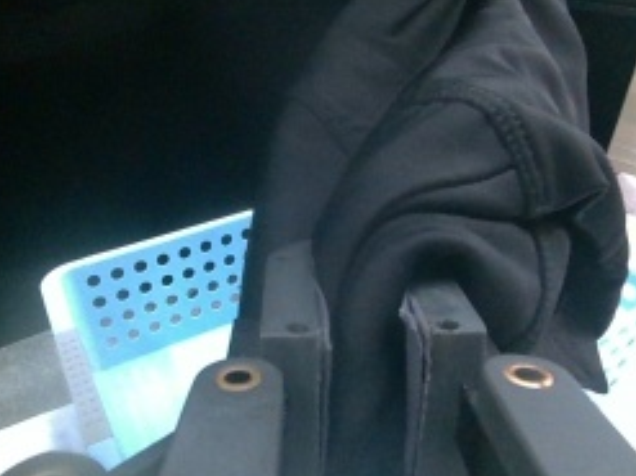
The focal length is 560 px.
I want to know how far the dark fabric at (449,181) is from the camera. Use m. 0.100 m
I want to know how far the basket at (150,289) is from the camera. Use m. 0.364 m
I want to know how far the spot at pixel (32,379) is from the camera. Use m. 1.191 m
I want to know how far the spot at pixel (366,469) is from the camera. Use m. 0.094 m
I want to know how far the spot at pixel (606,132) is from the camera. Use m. 1.195 m
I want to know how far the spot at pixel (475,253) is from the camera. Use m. 0.095 m
